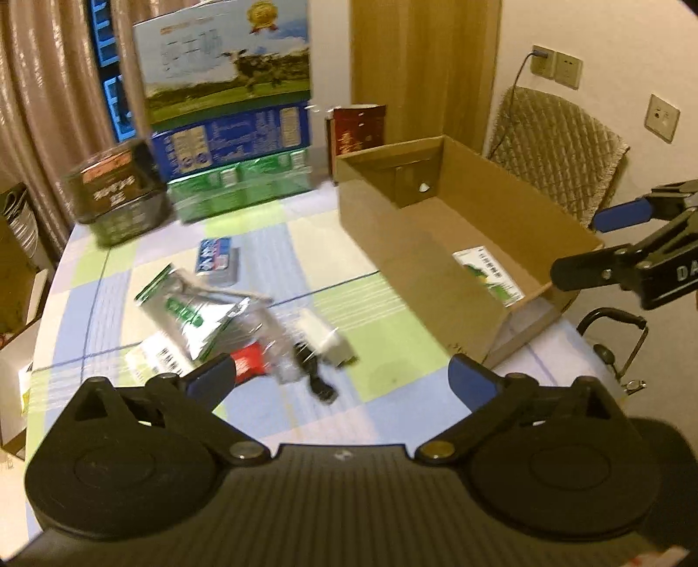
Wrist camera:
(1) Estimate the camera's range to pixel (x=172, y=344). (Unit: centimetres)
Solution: 34.8 cm
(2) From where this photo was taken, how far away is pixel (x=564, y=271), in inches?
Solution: 5.5 in
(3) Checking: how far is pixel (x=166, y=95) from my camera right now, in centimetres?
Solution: 39.2 cm
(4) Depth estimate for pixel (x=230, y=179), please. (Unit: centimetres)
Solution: 53.0 cm
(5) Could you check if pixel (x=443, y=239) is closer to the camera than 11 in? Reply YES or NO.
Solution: NO
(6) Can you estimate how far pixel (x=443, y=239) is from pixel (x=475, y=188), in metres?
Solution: 0.104 m
